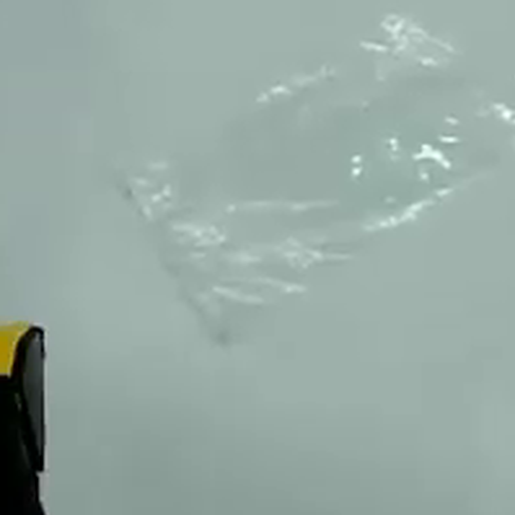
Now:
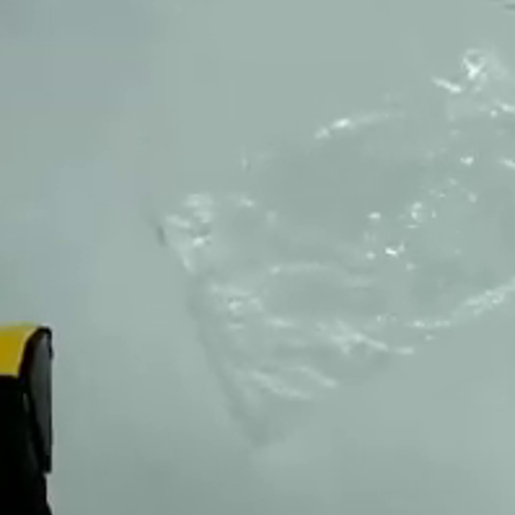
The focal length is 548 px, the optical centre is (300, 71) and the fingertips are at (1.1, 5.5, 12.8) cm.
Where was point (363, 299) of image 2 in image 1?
[310, 219]
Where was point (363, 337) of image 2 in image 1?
[313, 250]
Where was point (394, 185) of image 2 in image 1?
[331, 131]
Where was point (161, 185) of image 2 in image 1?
[124, 158]
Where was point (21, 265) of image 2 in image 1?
[6, 238]
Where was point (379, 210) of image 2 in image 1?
[319, 152]
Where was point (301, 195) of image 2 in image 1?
[249, 150]
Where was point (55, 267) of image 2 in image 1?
[36, 235]
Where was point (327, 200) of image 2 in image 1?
[272, 151]
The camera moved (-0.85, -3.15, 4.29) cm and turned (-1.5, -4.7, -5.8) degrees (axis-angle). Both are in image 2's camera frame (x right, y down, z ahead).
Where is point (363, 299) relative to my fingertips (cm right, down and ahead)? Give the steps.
In image 1: (310, 219)
Lens distortion: too large to triangulate
Estimated depth: about 23.5 cm
Right of the camera: about 2.9 cm
Down from the camera: about 10.5 cm
Offset = (right, down, depth) - fingertips = (2.9, 10.5, 23.5) - (1.1, 5.5, 12.8) = (1.8, 5.0, 10.7) cm
Would the fingertips close on that exact spot? no
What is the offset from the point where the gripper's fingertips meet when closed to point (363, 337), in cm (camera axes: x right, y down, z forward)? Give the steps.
In image 1: (313, 250)
Lens distortion: too large to triangulate
Estimated depth: about 21.6 cm
Right of the camera: about 2.7 cm
Down from the camera: about 11.5 cm
Offset = (right, down, depth) - fingertips = (2.7, 11.5, 21.6) - (1.1, 5.5, 12.8) = (1.6, 6.0, 8.8) cm
Would the fingertips close on that exact spot? no
